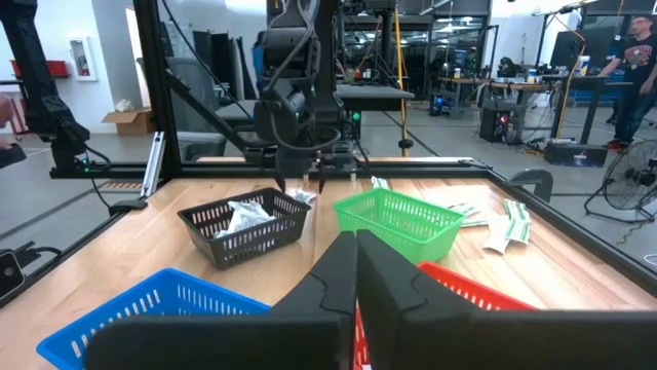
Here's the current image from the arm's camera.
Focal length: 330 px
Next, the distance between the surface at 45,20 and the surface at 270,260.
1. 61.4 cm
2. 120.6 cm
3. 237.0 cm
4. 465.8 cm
4
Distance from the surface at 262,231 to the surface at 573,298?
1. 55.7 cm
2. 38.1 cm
2
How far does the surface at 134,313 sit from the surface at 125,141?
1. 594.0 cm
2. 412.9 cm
2
